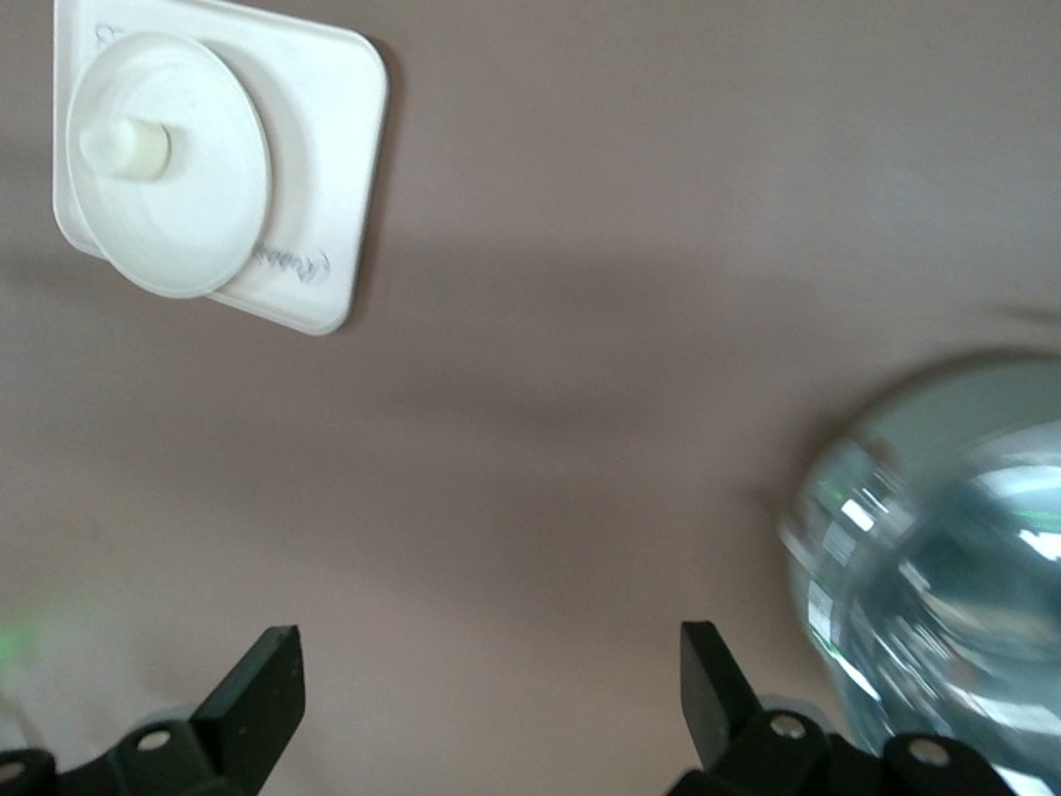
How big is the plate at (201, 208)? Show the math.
True size ~ 20.2 cm
Opposite edges: (168, 33), (168, 296)
Apparent size = 296 - 33 = 263 px
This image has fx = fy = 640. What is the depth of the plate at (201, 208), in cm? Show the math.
Depth = focal length * true size / apparent size = 640 * 20.2 / 263 = 49.2 cm
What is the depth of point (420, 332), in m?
0.49
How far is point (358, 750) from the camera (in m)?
0.62
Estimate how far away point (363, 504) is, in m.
0.55
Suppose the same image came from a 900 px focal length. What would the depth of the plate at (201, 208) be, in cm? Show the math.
Depth = focal length * true size / apparent size = 900 * 20.2 / 263 = 69.1 cm
